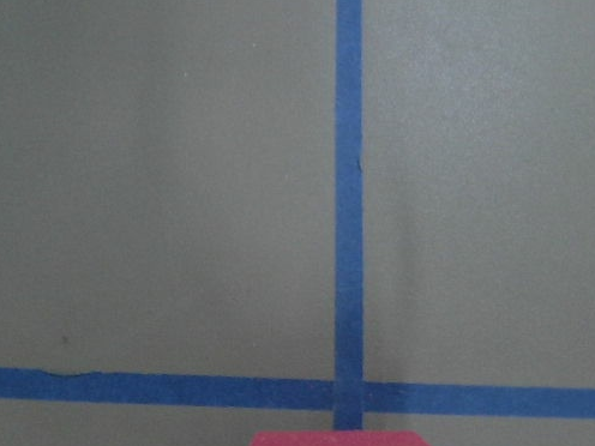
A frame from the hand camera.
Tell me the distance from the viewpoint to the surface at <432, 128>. Depth: 210 millimetres.
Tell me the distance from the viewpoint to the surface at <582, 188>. Depth: 206 millimetres.
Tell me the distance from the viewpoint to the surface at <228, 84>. Depth: 212 millimetres.
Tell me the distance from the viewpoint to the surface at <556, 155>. Depth: 209 millimetres.
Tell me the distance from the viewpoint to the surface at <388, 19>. Depth: 219 millimetres.
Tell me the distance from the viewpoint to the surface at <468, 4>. Depth: 221 millimetres.
